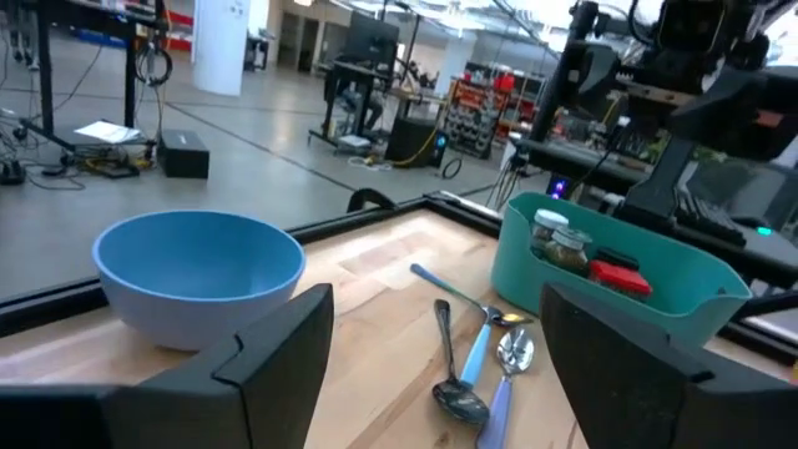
Side of the red packet at pixel (619, 277) with respect to the end effector: left or right? Answer: right
How far must you still advance to be level with the red packet at pixel (619, 277)? I need it in cm. No need to be exact. Answer: 32 cm
Project the fingertip-to-small jar at pixel (559, 242) vector onto the approach axis: how long is it? I need it in cm. No need to be exact. Answer: 36 cm
How much do the fingers need to go left or right to get in line with the small jar at pixel (559, 242)? I need it in cm. No need to be exact. Answer: right by 18 cm
